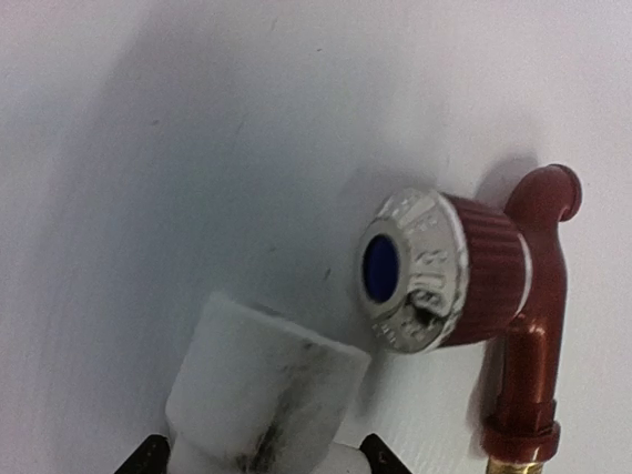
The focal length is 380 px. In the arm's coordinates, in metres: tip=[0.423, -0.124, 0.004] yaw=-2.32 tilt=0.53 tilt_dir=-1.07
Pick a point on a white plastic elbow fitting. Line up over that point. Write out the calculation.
White plastic elbow fitting: pixel (266, 387)
Where the gripper would land: (269, 451)
Gap right in the picture ≈ -0.005 m
Gap up in the picture ≈ 0.026 m
Picture right, in the arm's axes = (cos(yaw), sin(yaw)) = (cos(-2.32), sin(-2.32)) = (-0.681, -0.732)
Picture up, in the arm's axes = (-sin(yaw), cos(yaw)) = (0.732, -0.681)
Move = gap right * picture right + gap up * picture up = -0.005 * (-0.681, -0.732) + 0.026 * (0.732, -0.681) = (0.022, -0.014) m
Target = tip + move = (0.423, -0.124) + (0.022, -0.014) = (0.445, -0.138) m
Length of the move = sqrt(0.022^2 + (-0.014)^2) = 0.026 m
Lined up already (within 0.02 m)? 0.026 >= 0.02, so no
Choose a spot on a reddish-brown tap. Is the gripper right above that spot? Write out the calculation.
Reddish-brown tap: pixel (499, 299)
Where the gripper would land: (269, 451)
Gap right in the picture ≈ 0.046 m
Gap up in the picture ≈ 0.041 m
Picture right, in the arm's axes = (cos(yaw), sin(yaw)) = (cos(-2.32), sin(-2.32)) = (-0.681, -0.732)
Picture up, in the arm's axes = (-sin(yaw), cos(yaw)) = (0.732, -0.681)
Move = gap right * picture right + gap up * picture up = 0.046 * (-0.681, -0.732) + 0.041 * (0.732, -0.681) = (-0.001, -0.062) m
Target = tip + move = (0.423, -0.124) + (-0.001, -0.062) = (0.422, -0.186) m
Length of the move = sqrt((-0.001)^2 + (-0.062)^2) = 0.062 m
Lined up (within 0.02 m)? 0.062 >= 0.02, so no
